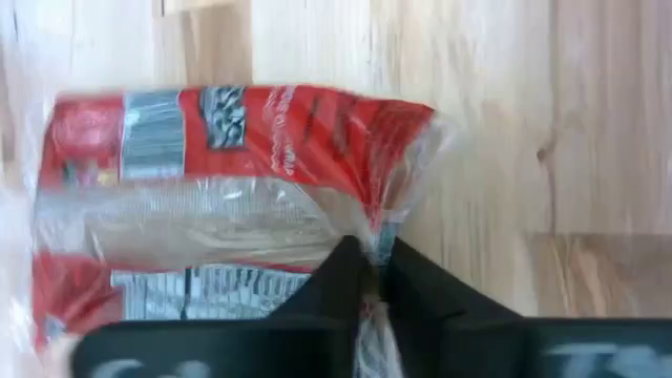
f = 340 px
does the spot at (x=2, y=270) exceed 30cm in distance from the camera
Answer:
no
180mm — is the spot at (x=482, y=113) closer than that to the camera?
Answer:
yes
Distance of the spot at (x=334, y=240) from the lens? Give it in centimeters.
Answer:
10.0cm
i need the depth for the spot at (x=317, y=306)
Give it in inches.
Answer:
2.5in
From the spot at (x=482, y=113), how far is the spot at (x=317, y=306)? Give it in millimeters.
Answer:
61mm
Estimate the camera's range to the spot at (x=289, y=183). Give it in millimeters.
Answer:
99mm
